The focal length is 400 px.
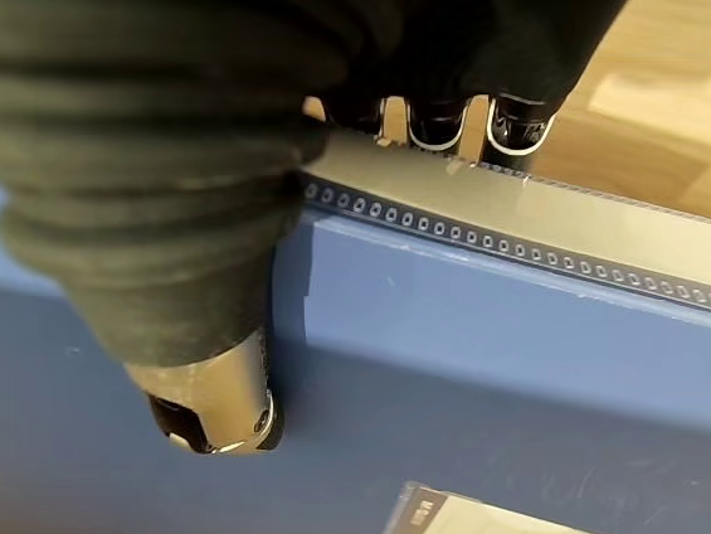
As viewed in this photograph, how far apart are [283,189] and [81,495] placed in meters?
0.19

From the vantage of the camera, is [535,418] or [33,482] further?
[33,482]

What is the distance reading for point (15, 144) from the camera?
0.05m

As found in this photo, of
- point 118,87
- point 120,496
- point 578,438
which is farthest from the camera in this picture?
point 120,496

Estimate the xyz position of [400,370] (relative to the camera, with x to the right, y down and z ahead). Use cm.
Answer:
(1.2, 2.7, 10.1)

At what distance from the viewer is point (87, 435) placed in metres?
0.14

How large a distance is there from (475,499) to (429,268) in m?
0.10

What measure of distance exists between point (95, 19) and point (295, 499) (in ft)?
0.45

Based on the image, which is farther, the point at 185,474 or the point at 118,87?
the point at 185,474

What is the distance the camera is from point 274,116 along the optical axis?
0.06 meters

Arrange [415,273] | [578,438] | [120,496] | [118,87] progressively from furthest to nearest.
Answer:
[120,496] → [578,438] → [415,273] → [118,87]

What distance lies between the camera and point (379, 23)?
0.07m

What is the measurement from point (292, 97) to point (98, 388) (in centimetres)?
11.7

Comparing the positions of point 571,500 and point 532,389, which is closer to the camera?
point 532,389

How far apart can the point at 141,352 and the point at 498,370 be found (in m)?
0.08

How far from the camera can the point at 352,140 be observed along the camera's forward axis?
91mm

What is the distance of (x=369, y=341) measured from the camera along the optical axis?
0.322ft

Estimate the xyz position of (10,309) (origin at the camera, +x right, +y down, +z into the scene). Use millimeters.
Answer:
(-96, 12, 106)

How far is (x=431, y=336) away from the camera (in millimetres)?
98

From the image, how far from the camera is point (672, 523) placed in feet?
0.45

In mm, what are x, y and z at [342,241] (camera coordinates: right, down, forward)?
(-3, -6, 88)

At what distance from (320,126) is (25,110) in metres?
0.04

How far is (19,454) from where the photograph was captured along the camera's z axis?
0.515 feet
